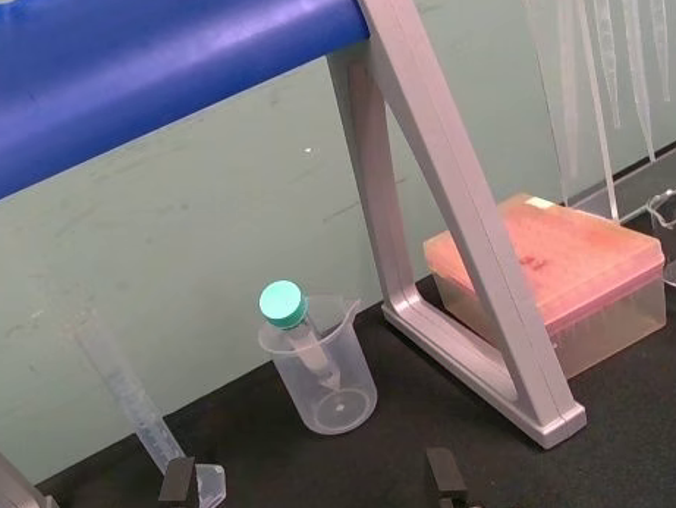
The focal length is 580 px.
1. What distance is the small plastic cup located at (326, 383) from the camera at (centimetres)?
31.9 cm
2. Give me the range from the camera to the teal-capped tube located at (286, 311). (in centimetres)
28.9 cm
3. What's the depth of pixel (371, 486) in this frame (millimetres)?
296 mm
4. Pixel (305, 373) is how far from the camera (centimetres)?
31.1 cm
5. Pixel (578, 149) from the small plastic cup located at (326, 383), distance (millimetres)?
183 mm
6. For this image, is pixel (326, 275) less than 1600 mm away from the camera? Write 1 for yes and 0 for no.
1
